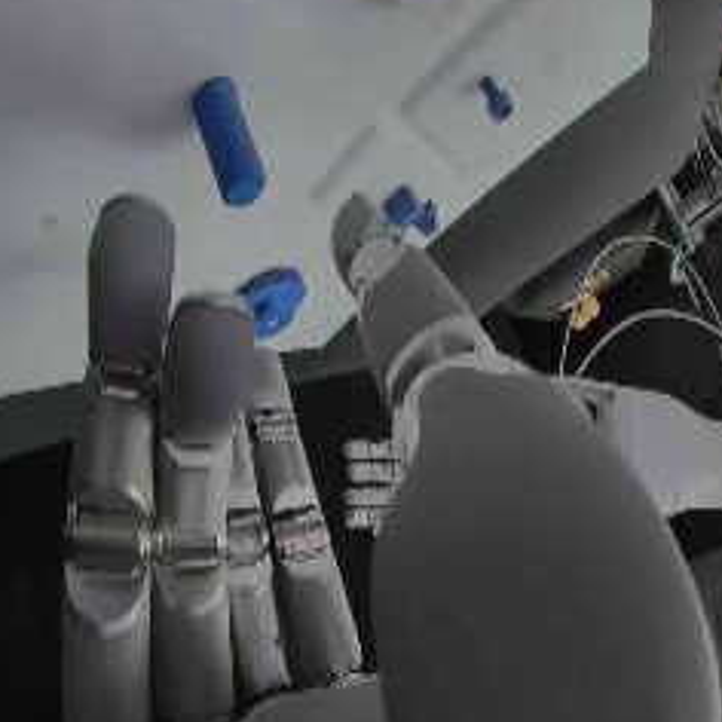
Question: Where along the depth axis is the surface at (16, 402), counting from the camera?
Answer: I'd estimate 23.3 centimeters.

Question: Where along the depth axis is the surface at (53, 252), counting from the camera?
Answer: 15.0 centimeters or so.

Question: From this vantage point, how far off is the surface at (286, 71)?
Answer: It's roughly 15.6 centimeters from the lens.

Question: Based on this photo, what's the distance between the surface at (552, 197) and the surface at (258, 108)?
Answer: Around 38.4 centimeters, point to point.

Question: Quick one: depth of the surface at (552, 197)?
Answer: The surface at (552, 197) sits about 43.9 centimeters away.

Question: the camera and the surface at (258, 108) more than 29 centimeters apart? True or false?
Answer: False.

